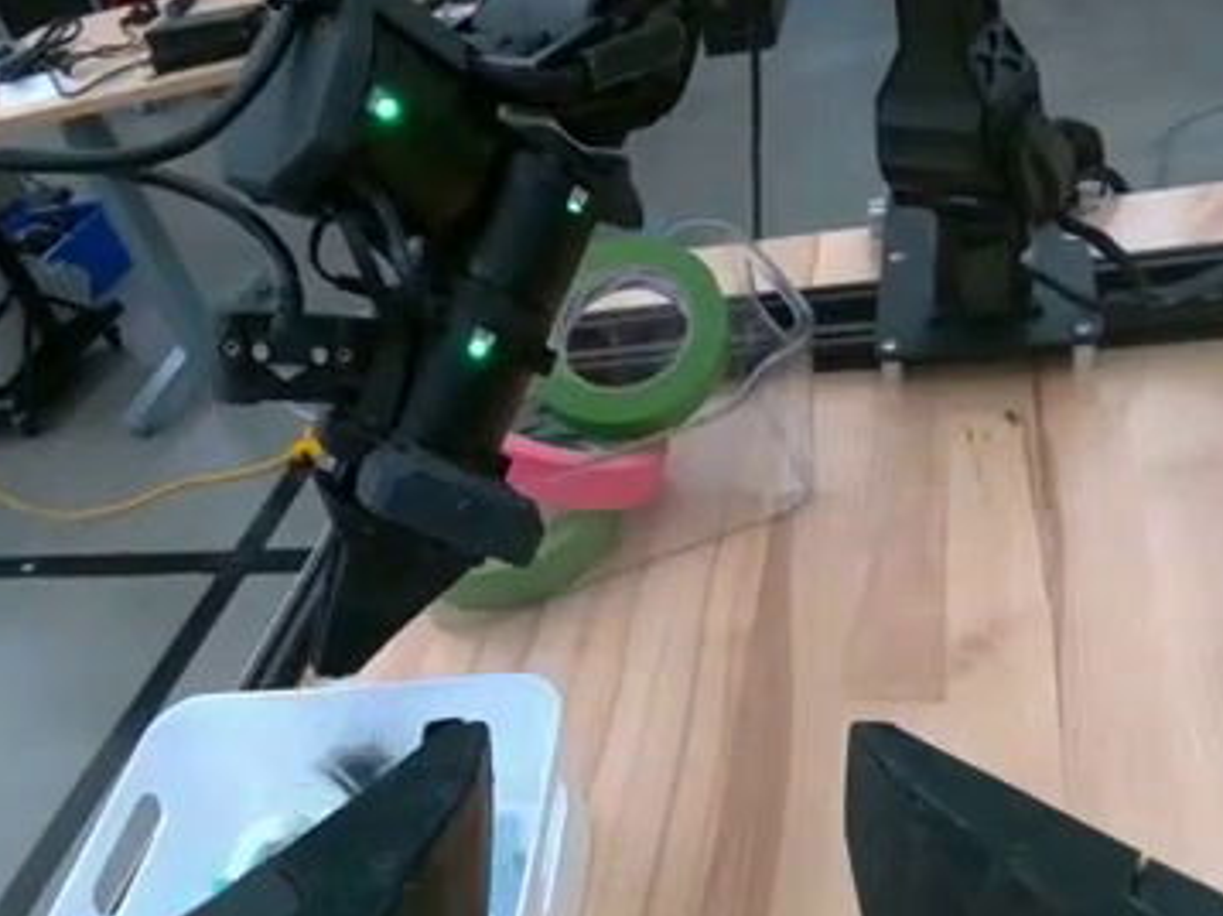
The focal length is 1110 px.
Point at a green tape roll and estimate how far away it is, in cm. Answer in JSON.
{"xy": [579, 531], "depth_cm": 60.2}
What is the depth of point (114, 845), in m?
0.47
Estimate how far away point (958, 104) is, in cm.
55.2
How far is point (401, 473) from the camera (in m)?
0.33
